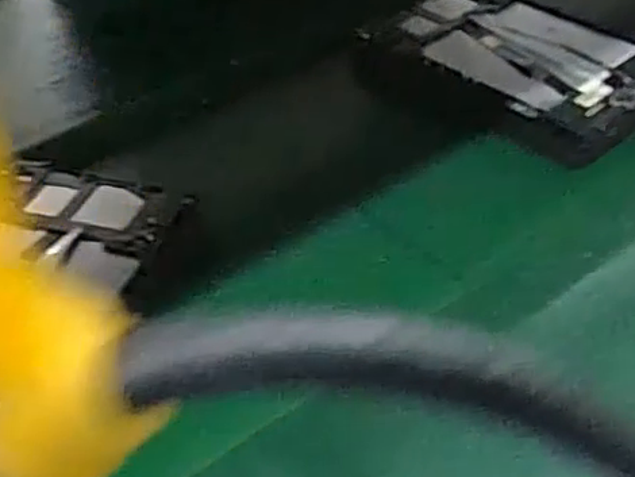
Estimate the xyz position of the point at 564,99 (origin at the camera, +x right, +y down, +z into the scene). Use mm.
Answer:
(180, -101, 622)

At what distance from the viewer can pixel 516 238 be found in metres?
0.55

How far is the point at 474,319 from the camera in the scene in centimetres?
50.5

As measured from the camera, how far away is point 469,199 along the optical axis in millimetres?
572

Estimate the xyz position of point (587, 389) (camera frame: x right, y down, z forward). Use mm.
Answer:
(144, 81, 453)

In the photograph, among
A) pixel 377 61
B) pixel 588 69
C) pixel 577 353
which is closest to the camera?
pixel 577 353

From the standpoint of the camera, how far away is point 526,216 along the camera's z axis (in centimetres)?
55.4

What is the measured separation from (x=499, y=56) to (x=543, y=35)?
0.05 metres

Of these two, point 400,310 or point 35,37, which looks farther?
point 35,37

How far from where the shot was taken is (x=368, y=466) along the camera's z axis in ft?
1.41

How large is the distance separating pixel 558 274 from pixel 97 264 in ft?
0.94

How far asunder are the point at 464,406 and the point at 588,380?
0.231 ft

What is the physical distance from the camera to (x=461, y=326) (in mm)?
500

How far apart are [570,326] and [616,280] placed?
45 mm

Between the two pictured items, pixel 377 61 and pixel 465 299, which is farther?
pixel 377 61

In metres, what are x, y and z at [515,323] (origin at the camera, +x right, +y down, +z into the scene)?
(0.116, 0.050, 0.499)

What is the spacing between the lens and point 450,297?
52.0 centimetres

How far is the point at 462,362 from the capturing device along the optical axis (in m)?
0.48

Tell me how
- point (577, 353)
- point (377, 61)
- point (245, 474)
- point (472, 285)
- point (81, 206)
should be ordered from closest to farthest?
point (245, 474)
point (577, 353)
point (472, 285)
point (81, 206)
point (377, 61)

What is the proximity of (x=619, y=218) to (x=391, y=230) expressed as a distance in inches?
5.84

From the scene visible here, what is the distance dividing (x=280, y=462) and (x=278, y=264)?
14.9cm

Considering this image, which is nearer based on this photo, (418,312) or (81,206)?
(418,312)

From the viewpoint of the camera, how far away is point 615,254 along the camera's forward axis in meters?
0.52
